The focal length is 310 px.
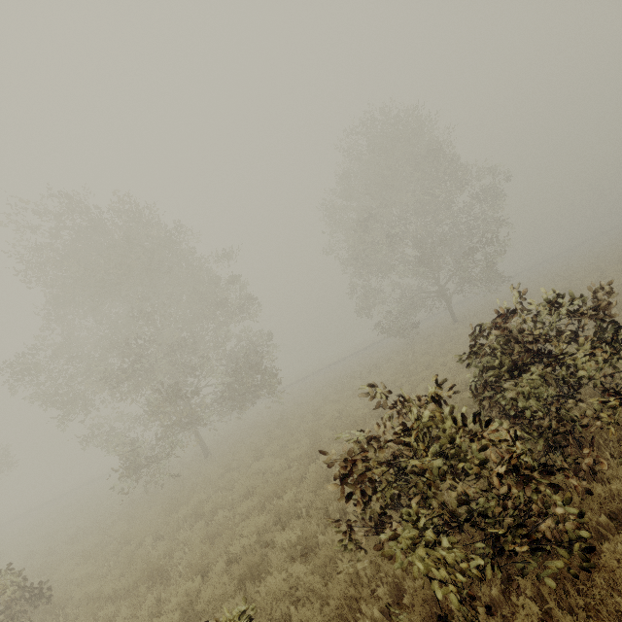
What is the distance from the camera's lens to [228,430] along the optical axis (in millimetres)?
27656

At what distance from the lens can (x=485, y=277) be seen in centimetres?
2647

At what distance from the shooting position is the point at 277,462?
11367 millimetres

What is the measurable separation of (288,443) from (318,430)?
1.57 m

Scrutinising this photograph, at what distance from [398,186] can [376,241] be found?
4.71 meters

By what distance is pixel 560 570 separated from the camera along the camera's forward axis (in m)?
3.49

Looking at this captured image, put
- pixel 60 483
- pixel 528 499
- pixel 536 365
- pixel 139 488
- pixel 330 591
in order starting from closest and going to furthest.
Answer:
pixel 528 499 → pixel 330 591 → pixel 536 365 → pixel 139 488 → pixel 60 483

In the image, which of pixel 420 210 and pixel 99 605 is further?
pixel 420 210

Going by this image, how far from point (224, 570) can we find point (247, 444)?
1213cm

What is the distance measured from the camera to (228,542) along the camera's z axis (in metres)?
8.57

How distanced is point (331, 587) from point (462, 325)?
23321mm

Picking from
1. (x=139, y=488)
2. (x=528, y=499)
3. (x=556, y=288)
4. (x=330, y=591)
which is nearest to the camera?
(x=528, y=499)

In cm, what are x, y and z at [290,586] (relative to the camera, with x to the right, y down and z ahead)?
(-36, 474, 535)

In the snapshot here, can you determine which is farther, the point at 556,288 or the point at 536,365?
the point at 556,288

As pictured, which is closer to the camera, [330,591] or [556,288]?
[330,591]

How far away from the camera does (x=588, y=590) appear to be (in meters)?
3.63

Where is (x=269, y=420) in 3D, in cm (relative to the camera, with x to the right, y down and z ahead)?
(-301, 798, 2269)

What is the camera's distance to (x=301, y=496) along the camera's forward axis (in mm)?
8703

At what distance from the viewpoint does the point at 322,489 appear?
26.9ft

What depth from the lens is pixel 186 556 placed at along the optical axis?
8.08 m

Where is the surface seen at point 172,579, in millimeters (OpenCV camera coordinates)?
(-3350, 6501, 7523)
